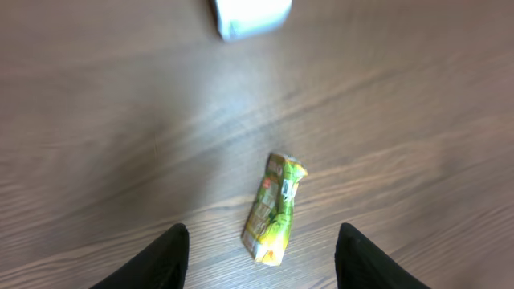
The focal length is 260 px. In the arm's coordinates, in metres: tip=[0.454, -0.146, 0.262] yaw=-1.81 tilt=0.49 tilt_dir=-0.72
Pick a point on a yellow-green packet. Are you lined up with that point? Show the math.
Yellow-green packet: pixel (265, 237)
Where the gripper would land: (209, 164)
Offset right in the image: about 0.064 m
Offset up in the image: about -0.083 m
Image right, in the arm's axes = (cos(yaw), sin(yaw)) = (cos(-1.81), sin(-1.81)) = (-0.237, -0.972)
Image up, in the arm's axes = (-sin(yaw), cos(yaw)) = (0.972, -0.237)
Move = offset right * image right + offset up * image up = 0.064 * (-0.237, -0.972) + (-0.083) * (0.972, -0.237) = (-0.096, -0.043) m
New position = tip + move = (0.454, -0.146) + (-0.096, -0.043) = (0.358, -0.189) m
Distance to move = sqrt((-0.096)^2 + (-0.043)^2) = 0.105 m
Lined up (within 0.02 m)? 0.105 >= 0.02, so no
